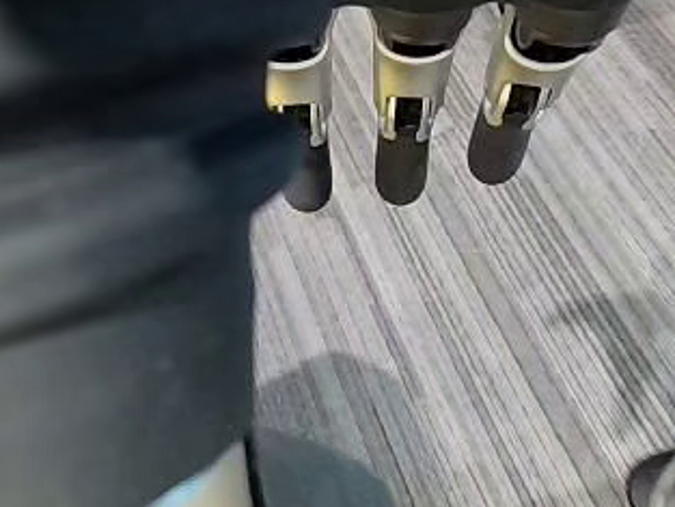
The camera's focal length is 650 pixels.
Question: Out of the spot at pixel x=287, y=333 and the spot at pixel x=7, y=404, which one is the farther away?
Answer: the spot at pixel x=287, y=333

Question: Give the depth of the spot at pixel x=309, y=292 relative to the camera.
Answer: 68.6 cm

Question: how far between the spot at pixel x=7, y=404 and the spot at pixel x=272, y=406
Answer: 63.2 cm

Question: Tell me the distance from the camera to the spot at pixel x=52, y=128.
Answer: 4.8 cm

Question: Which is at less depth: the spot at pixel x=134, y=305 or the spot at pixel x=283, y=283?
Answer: the spot at pixel x=134, y=305

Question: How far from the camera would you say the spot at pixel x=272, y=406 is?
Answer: 66.9 cm

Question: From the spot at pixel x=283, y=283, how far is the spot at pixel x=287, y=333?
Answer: 5.4 cm

